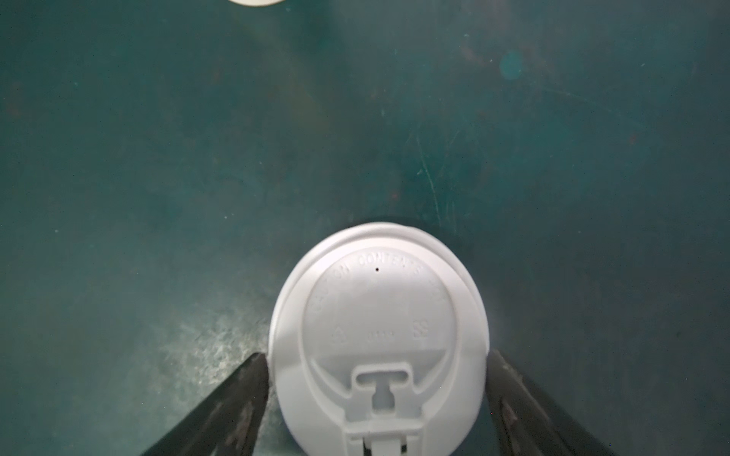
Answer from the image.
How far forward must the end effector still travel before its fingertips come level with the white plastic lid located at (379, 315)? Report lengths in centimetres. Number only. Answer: 1.3
